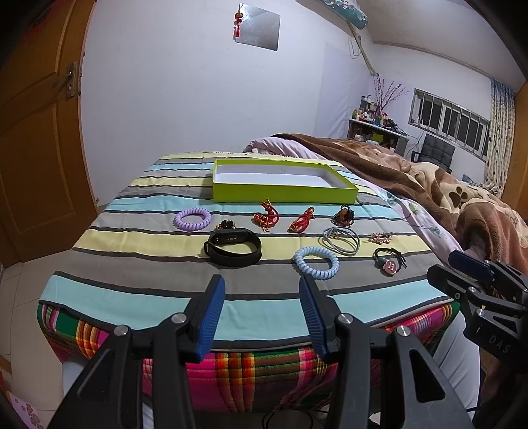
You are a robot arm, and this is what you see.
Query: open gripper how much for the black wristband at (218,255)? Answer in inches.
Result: 2.7 in.
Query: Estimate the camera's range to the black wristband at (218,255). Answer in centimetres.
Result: 21.4 cm.
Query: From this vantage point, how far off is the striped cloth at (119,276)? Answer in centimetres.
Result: 18.0 cm.
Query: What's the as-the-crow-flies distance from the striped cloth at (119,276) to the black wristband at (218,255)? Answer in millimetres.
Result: 118 mm.
